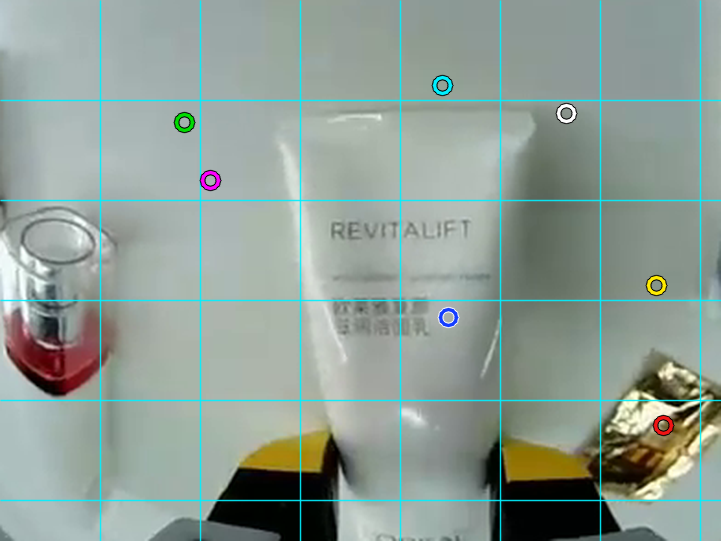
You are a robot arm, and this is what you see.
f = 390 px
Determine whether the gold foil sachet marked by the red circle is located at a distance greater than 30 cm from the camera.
no
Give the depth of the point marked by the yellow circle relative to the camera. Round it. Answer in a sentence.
From where the picture was taken, the point marked by the yellow circle is about 9 cm away.
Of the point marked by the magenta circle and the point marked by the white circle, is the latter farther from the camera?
no
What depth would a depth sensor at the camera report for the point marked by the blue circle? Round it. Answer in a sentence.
From the lens, the point marked by the blue circle is about 8 cm away.
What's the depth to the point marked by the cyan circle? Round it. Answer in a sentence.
In this image, the depth of the point marked by the cyan circle is roughly 9 cm.
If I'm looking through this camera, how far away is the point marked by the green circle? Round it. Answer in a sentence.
The range from the camera to the point marked by the green circle is 10 cm.
